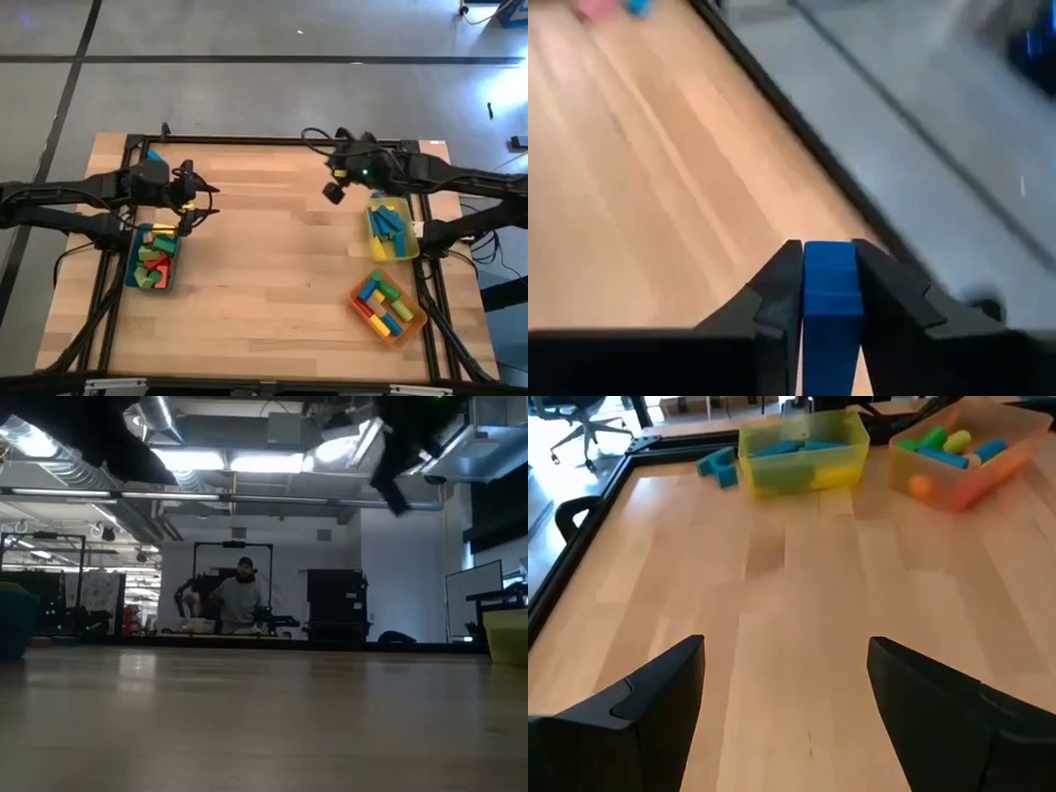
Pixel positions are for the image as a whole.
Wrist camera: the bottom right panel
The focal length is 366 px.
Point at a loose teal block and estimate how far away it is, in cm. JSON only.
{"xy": [717, 464], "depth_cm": 60.7}
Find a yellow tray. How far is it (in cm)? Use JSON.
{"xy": [804, 453], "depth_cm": 49.9}
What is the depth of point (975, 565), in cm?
40.3
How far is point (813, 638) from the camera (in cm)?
36.9
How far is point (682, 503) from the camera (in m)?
0.574
